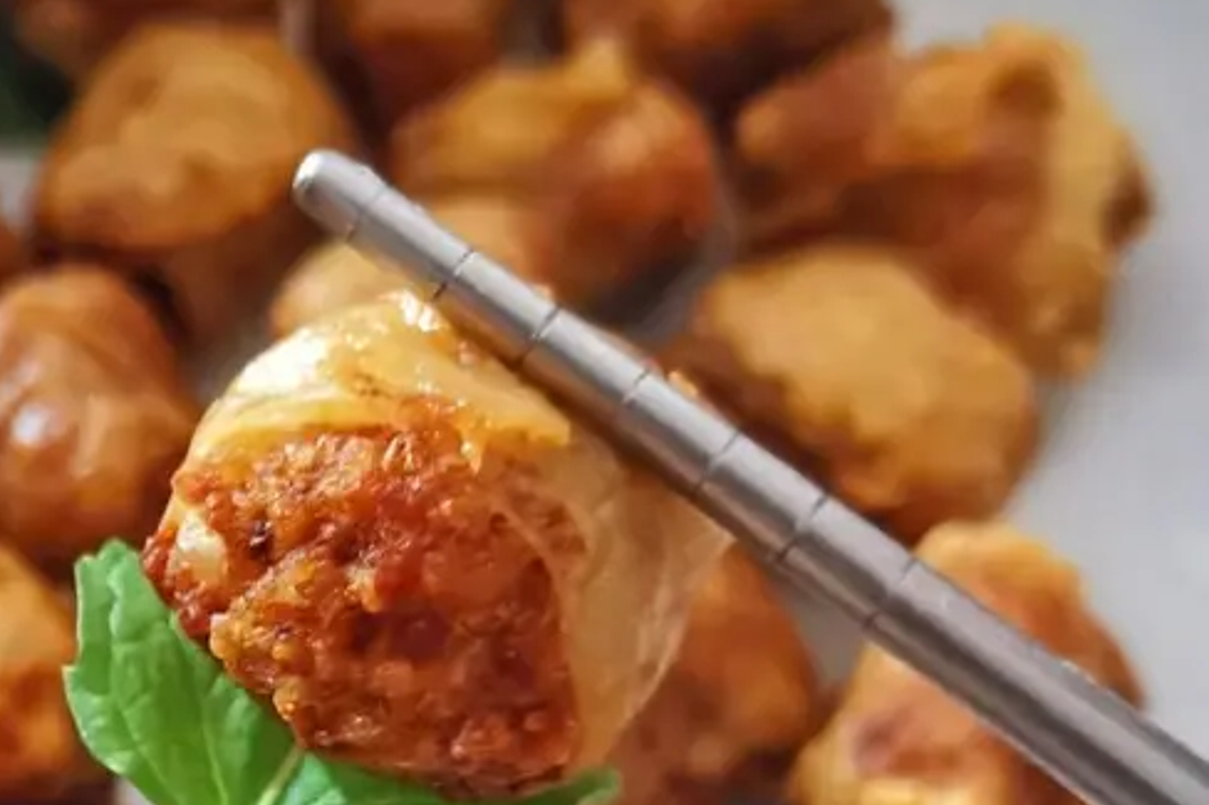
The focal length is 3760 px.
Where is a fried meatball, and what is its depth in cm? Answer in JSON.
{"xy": [427, 558], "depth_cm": 24.4}
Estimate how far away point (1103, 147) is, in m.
0.363
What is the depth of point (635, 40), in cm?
38.1
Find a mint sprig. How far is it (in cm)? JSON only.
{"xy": [251, 776], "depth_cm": 26.1}
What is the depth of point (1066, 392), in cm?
36.7
